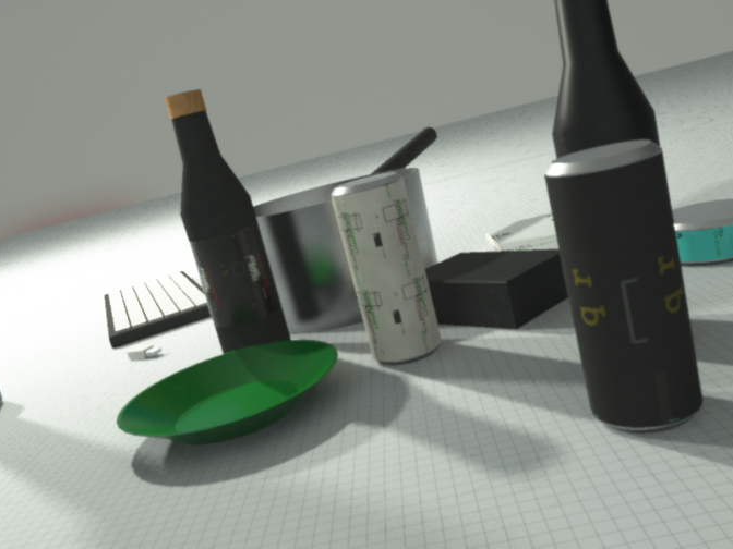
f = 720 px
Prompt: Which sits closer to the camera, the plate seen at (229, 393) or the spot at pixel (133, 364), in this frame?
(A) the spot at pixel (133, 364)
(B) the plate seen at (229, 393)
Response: (B) the plate seen at (229, 393)

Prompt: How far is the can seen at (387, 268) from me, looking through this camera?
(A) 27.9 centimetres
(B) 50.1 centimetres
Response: (B) 50.1 centimetres

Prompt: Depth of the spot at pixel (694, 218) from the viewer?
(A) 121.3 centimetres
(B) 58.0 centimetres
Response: (B) 58.0 centimetres

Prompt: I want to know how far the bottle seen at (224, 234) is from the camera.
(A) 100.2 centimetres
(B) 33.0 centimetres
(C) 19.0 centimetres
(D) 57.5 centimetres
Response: (D) 57.5 centimetres

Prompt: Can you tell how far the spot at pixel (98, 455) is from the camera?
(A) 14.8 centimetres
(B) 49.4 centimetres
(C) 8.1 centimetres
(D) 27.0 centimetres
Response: (B) 49.4 centimetres

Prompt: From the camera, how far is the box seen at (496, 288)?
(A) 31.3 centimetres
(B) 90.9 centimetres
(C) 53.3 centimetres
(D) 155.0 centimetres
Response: (C) 53.3 centimetres

